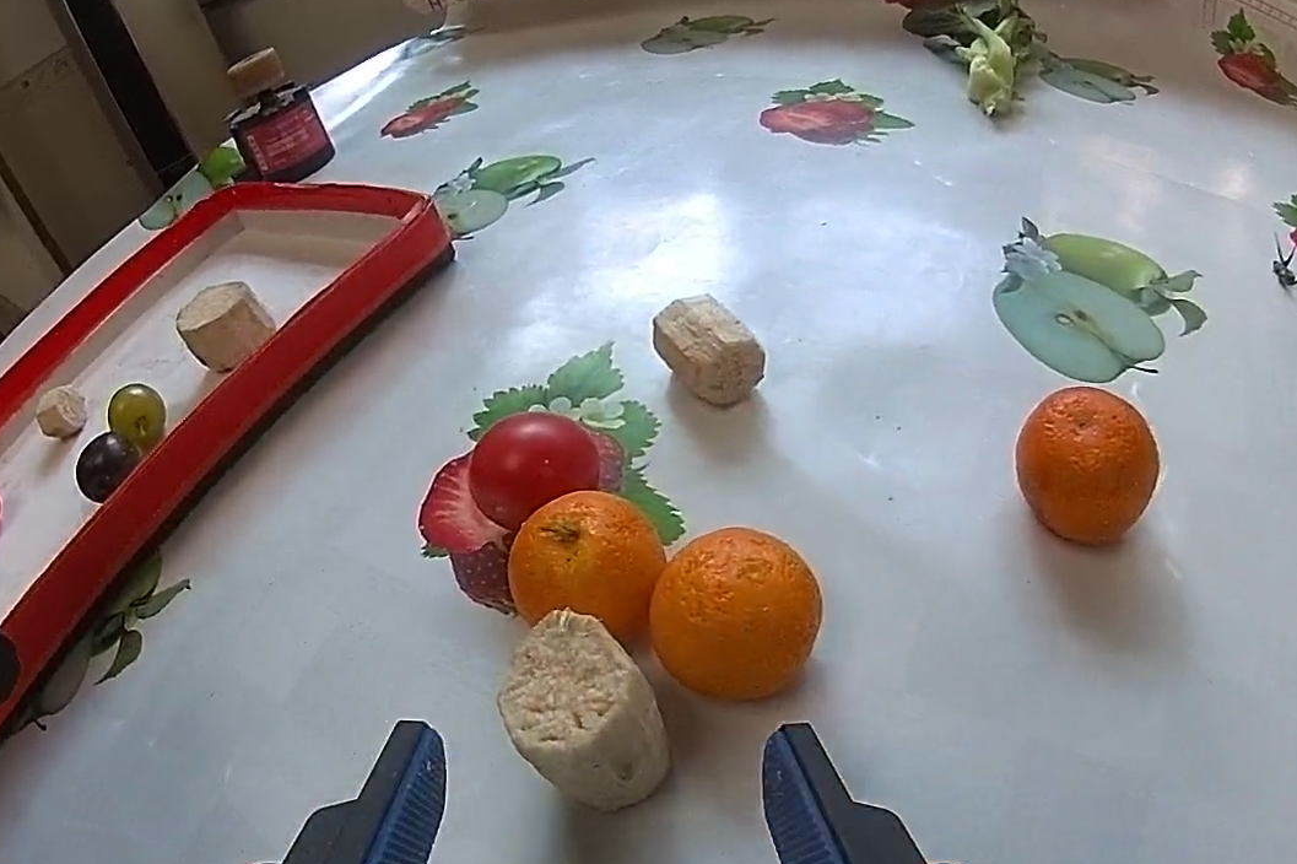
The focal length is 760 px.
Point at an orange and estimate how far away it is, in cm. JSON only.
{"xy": [739, 610], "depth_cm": 13.9}
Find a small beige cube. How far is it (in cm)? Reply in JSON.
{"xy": [704, 344], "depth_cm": 19.4}
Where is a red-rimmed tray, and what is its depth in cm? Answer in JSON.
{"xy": [330, 255], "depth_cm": 32.4}
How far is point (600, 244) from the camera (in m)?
0.274
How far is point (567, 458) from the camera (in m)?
0.178
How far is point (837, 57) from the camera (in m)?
0.368
